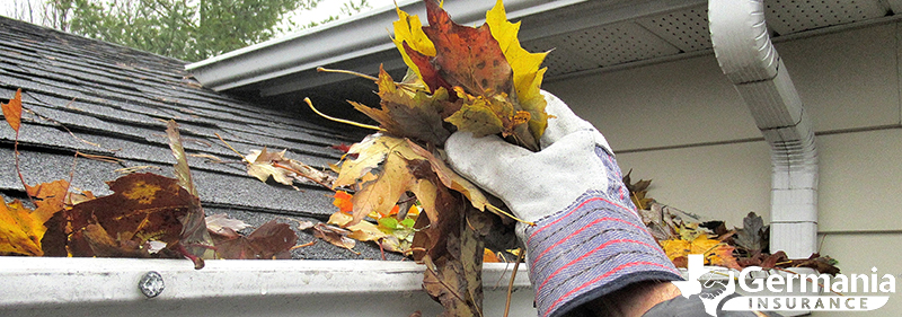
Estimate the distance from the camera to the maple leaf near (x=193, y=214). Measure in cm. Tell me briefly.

68.2 centimeters or so.

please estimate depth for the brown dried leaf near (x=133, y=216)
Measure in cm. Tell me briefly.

Estimated at 68.5 centimeters.

